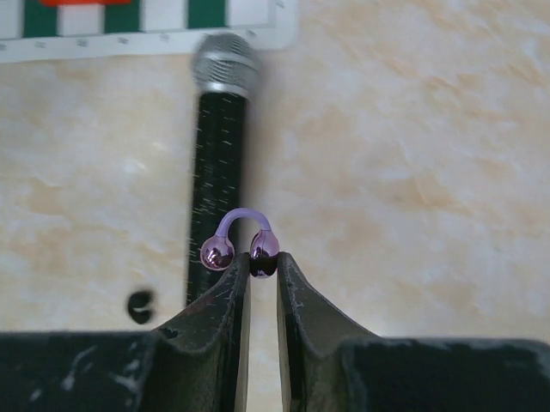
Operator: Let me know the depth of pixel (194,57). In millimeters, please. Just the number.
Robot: 270
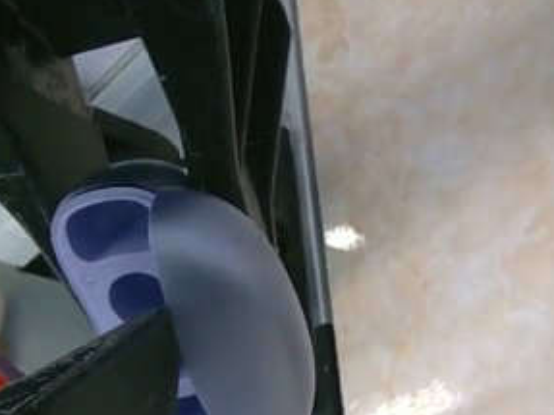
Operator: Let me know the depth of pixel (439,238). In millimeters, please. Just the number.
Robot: 423
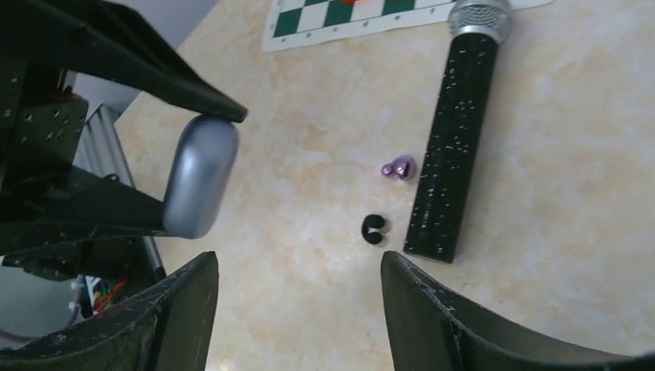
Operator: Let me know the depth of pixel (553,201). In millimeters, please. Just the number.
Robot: 313
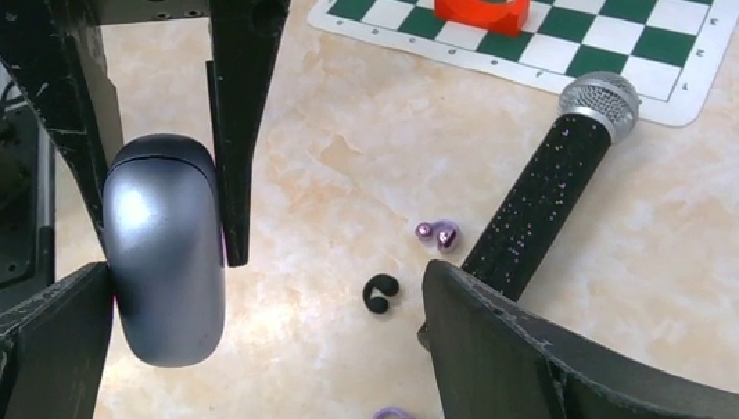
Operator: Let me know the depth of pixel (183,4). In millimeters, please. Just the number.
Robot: 170
